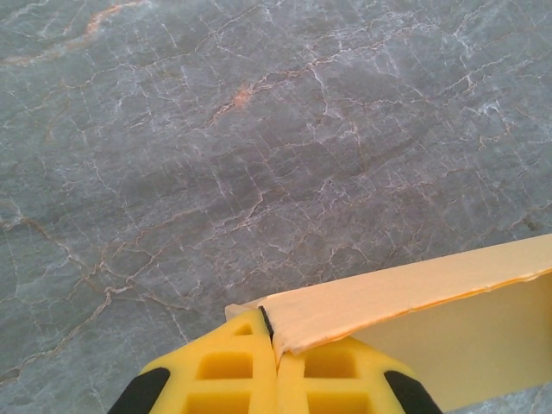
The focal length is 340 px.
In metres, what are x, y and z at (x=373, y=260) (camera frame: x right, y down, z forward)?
(0.068, 0.035, 0.224)

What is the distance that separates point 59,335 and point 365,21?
311 millimetres

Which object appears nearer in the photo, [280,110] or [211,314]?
[211,314]

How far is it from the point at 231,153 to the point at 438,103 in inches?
6.90

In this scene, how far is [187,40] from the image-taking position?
24.4cm

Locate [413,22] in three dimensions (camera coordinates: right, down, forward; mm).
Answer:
(123, -161, 292)

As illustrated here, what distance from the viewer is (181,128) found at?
224 millimetres

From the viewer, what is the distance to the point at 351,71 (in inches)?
10.41

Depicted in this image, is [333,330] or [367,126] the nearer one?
[333,330]

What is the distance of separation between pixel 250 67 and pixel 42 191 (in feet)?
0.521

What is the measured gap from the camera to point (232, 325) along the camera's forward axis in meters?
0.082

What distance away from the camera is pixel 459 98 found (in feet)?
0.913

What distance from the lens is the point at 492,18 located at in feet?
1.031

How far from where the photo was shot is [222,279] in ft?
0.664

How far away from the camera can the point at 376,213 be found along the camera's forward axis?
234 millimetres

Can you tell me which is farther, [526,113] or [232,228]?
[526,113]

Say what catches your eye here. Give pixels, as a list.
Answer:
- paper box (415,298)

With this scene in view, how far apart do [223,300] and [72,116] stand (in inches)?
5.89
